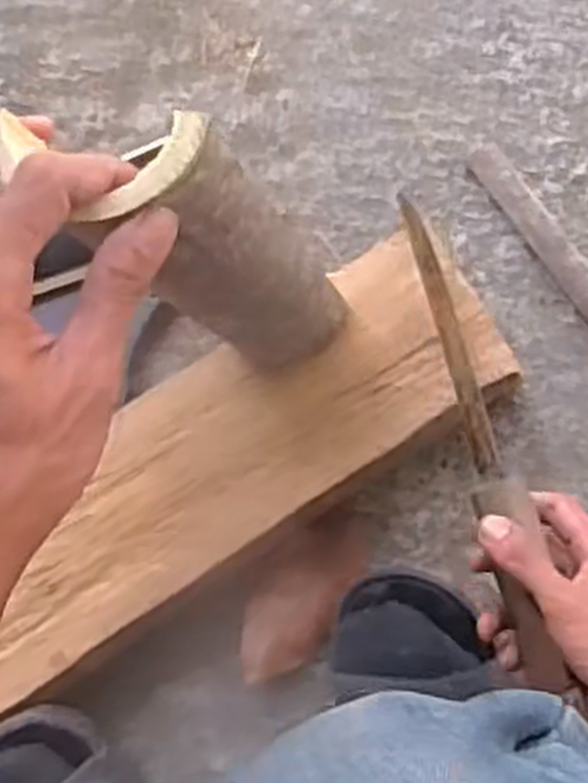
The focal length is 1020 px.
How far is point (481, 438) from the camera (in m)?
0.573
